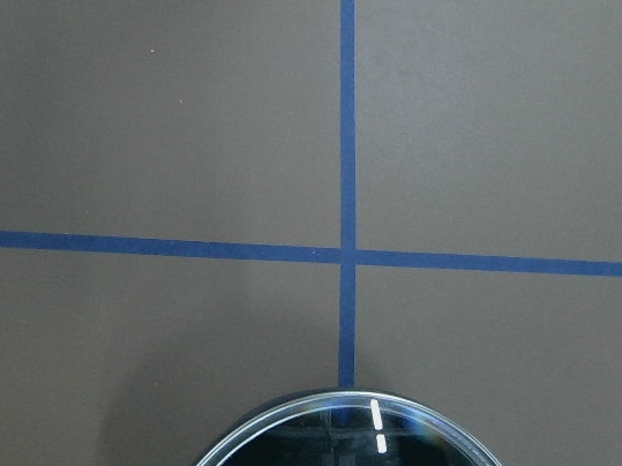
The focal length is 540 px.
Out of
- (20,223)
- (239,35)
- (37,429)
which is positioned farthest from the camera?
(239,35)

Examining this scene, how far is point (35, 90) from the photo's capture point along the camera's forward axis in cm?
34.1

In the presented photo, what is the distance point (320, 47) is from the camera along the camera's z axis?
1.214 feet

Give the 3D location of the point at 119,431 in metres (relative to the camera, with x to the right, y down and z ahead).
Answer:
(-0.110, 0.114, 0.305)

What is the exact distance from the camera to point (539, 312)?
349 mm

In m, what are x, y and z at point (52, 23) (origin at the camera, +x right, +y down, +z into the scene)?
(-0.167, -0.135, 0.351)

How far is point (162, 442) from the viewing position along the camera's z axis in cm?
30.6

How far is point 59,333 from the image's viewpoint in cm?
31.2

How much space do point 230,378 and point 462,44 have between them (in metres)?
0.28

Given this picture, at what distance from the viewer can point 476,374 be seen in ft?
1.10

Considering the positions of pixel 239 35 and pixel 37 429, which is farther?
pixel 239 35

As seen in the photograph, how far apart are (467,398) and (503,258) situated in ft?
0.31

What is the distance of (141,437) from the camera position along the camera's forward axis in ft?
1.00

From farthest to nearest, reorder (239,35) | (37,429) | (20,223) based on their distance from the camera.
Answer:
1. (239,35)
2. (20,223)
3. (37,429)

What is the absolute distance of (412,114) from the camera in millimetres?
367

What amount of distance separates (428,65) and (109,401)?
0.30m

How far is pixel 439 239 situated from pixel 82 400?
239 mm

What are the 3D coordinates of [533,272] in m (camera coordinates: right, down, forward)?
(0.148, 0.027, 0.354)

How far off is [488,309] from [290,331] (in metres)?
0.13

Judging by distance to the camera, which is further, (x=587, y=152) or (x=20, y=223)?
(x=587, y=152)

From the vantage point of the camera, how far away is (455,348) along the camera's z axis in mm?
337

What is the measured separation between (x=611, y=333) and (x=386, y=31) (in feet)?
0.84

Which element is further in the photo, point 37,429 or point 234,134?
point 234,134
